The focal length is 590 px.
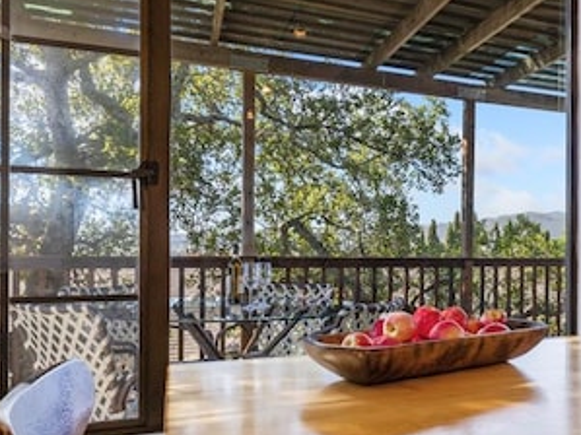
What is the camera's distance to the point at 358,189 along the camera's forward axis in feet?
15.2

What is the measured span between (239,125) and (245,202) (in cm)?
58

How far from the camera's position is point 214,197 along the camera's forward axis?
443cm

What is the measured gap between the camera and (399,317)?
1.21m

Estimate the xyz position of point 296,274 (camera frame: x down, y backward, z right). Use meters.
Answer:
(0.42, -4.32, 0.06)

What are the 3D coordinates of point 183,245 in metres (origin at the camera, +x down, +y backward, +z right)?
(0.20, -4.15, -0.67)

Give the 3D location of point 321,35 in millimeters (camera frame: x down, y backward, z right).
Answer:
(-1275, -4297, 250)

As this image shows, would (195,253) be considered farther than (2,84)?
Yes

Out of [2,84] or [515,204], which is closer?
[2,84]

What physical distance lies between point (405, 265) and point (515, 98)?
1.49 meters

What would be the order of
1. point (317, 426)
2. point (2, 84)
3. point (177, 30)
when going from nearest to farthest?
1. point (317, 426)
2. point (2, 84)
3. point (177, 30)

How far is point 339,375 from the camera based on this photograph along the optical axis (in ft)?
3.84

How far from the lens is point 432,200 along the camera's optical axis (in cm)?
456

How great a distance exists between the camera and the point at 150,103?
1679 mm

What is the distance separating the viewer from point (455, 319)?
1.24 m

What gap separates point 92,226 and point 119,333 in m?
0.29

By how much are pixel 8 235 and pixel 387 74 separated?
3507mm

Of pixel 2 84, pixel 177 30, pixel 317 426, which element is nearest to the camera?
pixel 317 426

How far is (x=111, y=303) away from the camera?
1664mm

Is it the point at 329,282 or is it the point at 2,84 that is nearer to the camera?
the point at 2,84

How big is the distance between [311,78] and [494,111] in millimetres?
1439

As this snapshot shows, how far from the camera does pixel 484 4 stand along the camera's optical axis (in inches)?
134

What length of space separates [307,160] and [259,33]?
3.15ft
